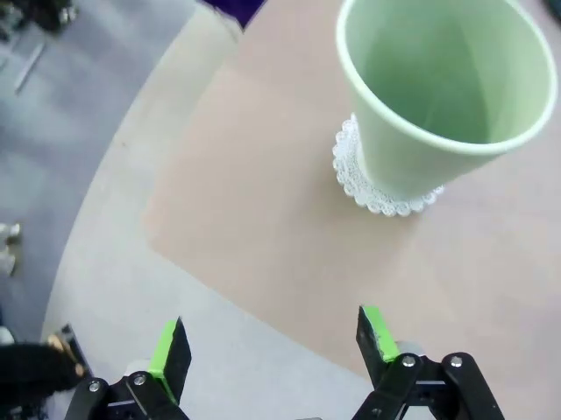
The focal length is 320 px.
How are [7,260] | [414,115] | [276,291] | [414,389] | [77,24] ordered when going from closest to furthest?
[414,389]
[414,115]
[276,291]
[7,260]
[77,24]

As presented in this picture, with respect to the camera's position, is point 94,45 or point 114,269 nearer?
point 114,269

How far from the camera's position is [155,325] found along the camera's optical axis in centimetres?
117.6

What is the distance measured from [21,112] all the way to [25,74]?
37.8 cm

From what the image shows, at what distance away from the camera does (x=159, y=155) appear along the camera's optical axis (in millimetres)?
1276

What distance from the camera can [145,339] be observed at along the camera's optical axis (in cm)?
117.8

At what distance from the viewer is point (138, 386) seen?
8.3 cm

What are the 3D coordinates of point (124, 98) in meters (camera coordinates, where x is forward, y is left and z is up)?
(1.381, 0.751, 0.587)

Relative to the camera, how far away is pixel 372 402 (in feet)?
0.254

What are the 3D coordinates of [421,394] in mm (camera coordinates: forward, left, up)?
(88, -49, -60)

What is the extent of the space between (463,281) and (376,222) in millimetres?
84

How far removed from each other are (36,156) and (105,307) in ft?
3.413

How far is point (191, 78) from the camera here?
1307 mm

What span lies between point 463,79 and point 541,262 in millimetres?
173

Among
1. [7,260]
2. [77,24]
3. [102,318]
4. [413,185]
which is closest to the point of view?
[413,185]

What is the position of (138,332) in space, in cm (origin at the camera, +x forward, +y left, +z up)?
(118.9, 57.2, -48.5)

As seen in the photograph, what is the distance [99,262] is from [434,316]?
140.7 cm

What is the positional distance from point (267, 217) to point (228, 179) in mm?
47

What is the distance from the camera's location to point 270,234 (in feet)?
0.812

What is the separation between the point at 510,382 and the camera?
18.7cm

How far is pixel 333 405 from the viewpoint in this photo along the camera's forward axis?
3.274 ft

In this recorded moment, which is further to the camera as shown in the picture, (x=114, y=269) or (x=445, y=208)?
(x=114, y=269)

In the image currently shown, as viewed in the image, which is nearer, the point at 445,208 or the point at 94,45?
the point at 445,208
